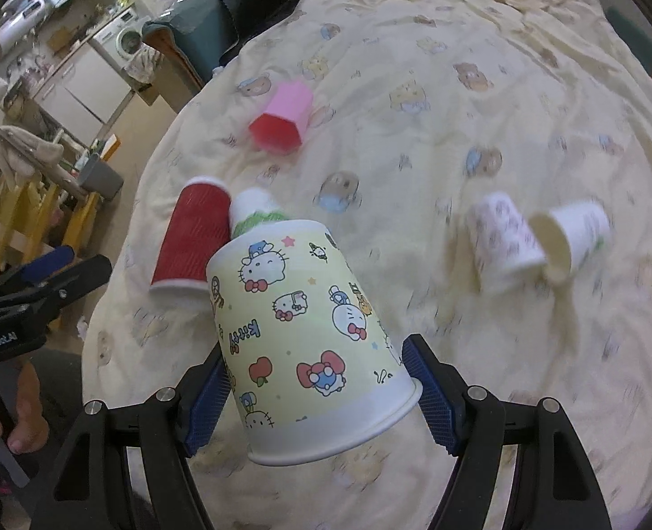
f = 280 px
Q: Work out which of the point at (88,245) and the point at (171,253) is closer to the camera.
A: point at (171,253)
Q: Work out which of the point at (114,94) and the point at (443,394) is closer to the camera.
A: point at (443,394)
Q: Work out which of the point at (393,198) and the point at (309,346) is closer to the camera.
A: point at (309,346)
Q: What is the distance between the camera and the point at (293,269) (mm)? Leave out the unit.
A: 80
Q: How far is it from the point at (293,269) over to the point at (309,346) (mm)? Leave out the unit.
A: 23
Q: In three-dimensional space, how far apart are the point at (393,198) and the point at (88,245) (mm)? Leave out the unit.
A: 1652
